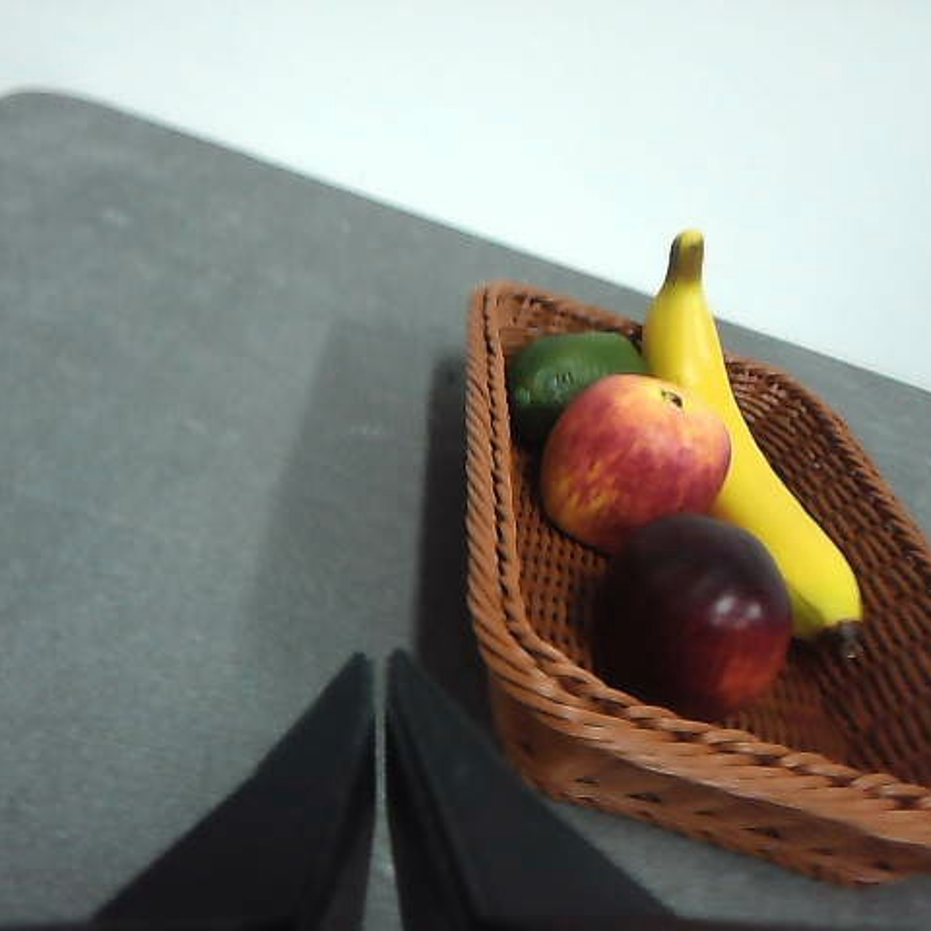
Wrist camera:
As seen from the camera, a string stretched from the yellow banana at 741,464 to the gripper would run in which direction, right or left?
Left.
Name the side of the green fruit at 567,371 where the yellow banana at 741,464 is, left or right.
Right.
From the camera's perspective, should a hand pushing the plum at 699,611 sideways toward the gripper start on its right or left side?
Right.
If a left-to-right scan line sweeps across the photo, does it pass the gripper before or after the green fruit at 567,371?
Before.
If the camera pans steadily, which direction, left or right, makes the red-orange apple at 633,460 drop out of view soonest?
Left.
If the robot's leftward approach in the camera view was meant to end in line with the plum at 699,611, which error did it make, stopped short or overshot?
Overshot.
